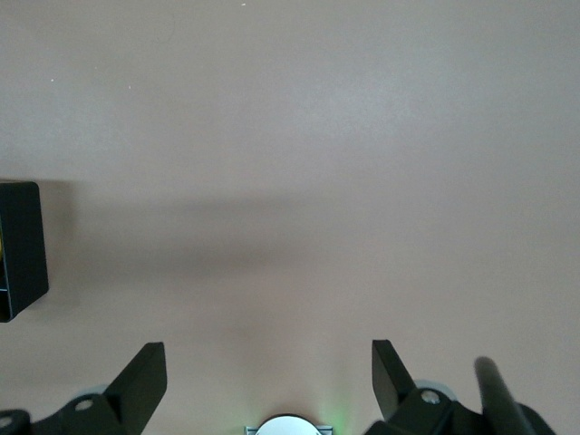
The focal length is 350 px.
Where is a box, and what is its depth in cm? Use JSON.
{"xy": [20, 246], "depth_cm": 60.2}
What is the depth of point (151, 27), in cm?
59.8
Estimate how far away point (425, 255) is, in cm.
65.6
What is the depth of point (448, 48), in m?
0.583
